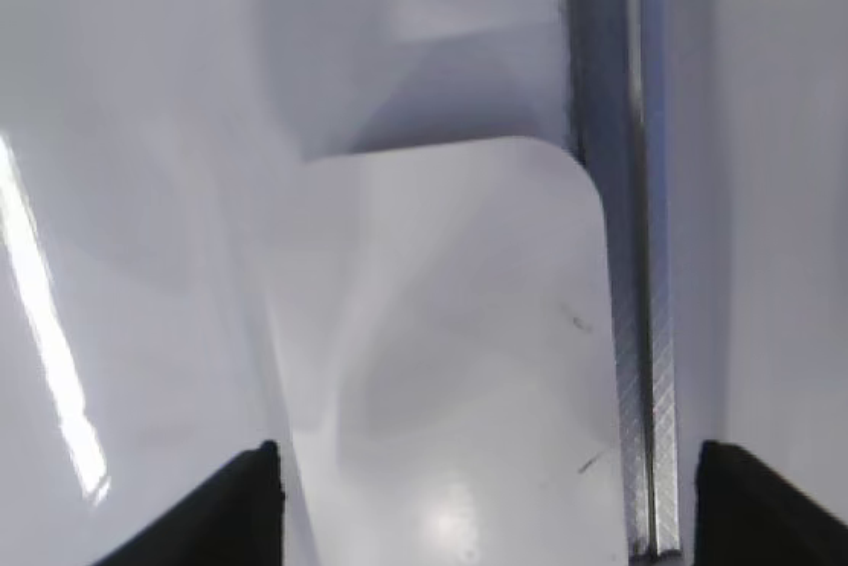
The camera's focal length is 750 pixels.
Query: what's the side-to-side gap from the fingers to the white rounded-rectangular plastic eraser
A rough figure will do.
Result: Left: 3 mm.
Query: How far ahead of the fingertips, in the direction they point, is the white rounded-rectangular plastic eraser? A rough figure will do.
Result: Around 19 mm.
